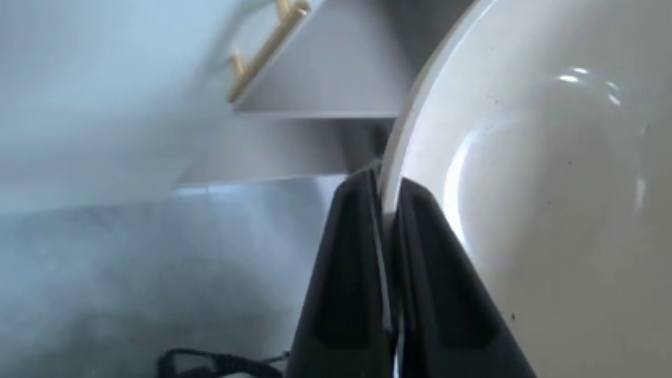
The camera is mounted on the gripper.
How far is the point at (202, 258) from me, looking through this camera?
approx. 37.5 inches
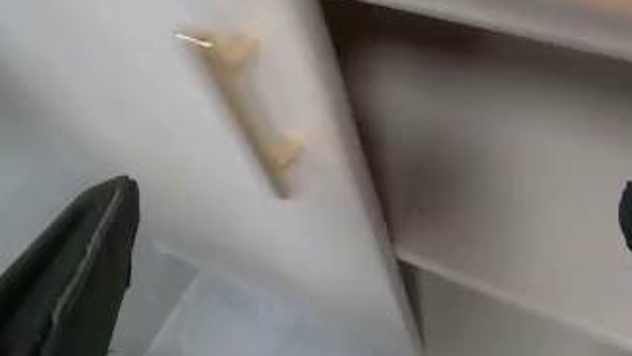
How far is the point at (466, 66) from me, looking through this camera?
approx. 24.6 inches
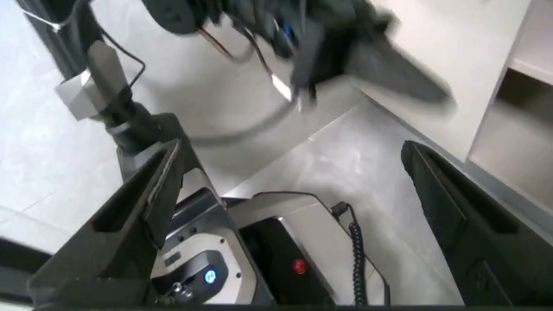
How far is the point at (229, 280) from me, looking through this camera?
approx. 15.7 inches
